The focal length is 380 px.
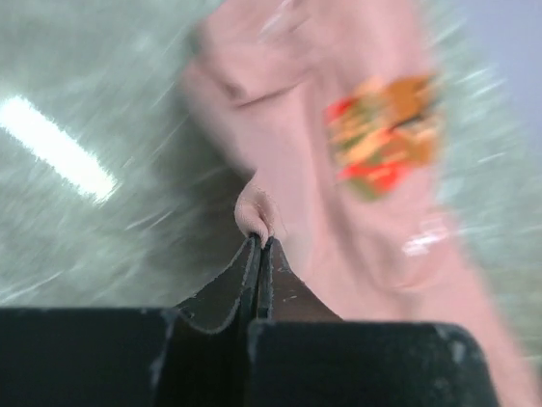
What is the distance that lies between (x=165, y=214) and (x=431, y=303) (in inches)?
10.98

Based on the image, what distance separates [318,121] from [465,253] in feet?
0.916

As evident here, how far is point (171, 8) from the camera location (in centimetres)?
28.9

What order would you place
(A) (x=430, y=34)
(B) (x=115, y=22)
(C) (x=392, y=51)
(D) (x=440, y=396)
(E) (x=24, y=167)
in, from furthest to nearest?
(A) (x=430, y=34) → (C) (x=392, y=51) → (B) (x=115, y=22) → (E) (x=24, y=167) → (D) (x=440, y=396)

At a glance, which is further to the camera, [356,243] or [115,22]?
[356,243]

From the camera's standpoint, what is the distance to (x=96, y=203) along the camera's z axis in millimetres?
258

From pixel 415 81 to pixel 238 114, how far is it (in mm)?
200

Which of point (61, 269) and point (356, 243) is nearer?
point (61, 269)

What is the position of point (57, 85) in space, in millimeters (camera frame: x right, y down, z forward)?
(-140, -77, 248)

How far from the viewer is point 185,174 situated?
29.0cm

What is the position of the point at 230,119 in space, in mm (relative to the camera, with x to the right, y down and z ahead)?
(-31, -64, 285)

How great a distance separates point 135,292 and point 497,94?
53.2 cm

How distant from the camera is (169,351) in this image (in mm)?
38

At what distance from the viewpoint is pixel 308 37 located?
0.333m

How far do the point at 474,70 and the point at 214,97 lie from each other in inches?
15.59

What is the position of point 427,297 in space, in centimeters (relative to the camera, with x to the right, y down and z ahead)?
(15.8, 9.5, 37.5)

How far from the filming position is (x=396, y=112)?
36.0 centimetres

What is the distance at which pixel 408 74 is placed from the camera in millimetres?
378

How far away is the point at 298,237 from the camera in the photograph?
29.7cm

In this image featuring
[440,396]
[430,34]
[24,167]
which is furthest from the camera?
[430,34]

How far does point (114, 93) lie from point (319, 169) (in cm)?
17.2

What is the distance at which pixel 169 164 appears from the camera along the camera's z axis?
284mm
